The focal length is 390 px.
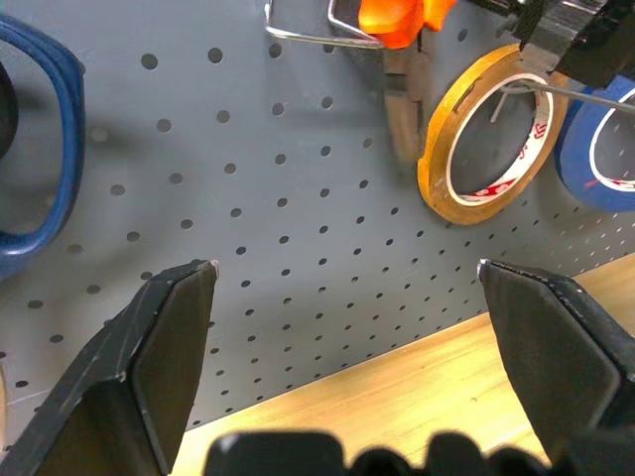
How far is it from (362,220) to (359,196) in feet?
0.06

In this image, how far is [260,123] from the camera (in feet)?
0.57

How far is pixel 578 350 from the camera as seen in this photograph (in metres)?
0.07

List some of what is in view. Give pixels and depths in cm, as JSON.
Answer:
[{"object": "yellow tape roll", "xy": [486, 139], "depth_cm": 23.3}, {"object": "metal hook", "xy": [329, 41], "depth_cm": 16.2}]

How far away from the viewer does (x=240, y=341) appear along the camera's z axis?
0.26m

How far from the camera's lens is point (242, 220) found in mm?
201

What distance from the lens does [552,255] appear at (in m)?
0.35

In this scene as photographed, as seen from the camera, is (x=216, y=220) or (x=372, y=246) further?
(x=372, y=246)

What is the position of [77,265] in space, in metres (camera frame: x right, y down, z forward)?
(-0.110, 0.011, 0.178)

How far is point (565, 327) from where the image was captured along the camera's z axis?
0.07 meters

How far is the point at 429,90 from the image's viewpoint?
0.646 ft

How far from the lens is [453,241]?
11.13 inches

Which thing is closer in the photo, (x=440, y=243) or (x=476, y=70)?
(x=476, y=70)

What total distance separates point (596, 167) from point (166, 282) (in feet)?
0.99

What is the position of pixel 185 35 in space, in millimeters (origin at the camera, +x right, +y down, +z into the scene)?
(-49, -76, 143)

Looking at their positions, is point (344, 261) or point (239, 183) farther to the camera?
point (344, 261)

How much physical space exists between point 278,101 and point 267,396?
22.7cm

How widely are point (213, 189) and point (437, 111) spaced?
0.12 m
